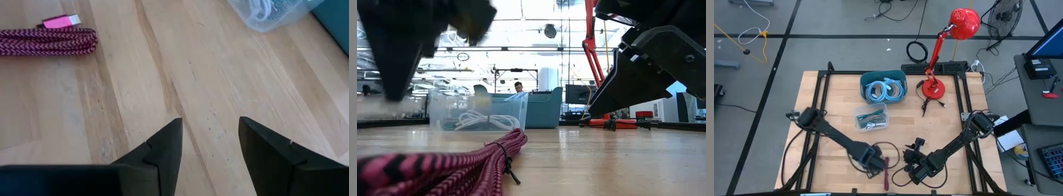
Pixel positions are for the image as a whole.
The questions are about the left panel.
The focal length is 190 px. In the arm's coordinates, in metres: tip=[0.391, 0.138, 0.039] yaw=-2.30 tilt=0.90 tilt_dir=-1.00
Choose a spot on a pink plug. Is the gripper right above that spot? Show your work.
Pink plug: pixel (59, 22)
Spot straight below the gripper: (187, 142)
Gap right in the image ~ -0.107 m
Gap up in the image ~ 0.079 m
Image right, in the arm's axes = (cos(yaw), sin(yaw)) = (cos(-2.30), sin(-2.30)) = (-0.666, -0.746)
Image up, in the arm's axes = (-sin(yaw), cos(yaw)) = (0.746, -0.666)
Move = gap right * image right + gap up * image up = -0.107 * (-0.666, -0.746) + 0.079 * (0.746, -0.666) = (0.130, 0.027) m
Target = tip + move = (0.391, 0.138) + (0.130, 0.027) = (0.521, 0.165) m
Length of the move = sqrt(0.130**2 + 0.027**2) = 0.133 m
Lined up (within 0.02 m)? 0.133 >= 0.02, so no
